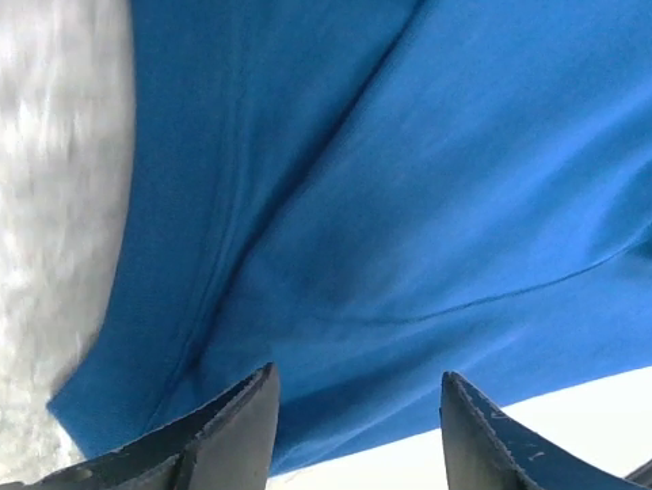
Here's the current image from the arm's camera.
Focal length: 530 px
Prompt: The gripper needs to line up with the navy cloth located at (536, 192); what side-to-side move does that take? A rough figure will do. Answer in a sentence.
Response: Lining my fingers up with the navy cloth located at (536, 192) takes a sideways move of 63 millimeters to the right.

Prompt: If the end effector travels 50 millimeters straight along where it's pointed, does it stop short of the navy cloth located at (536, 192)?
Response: yep

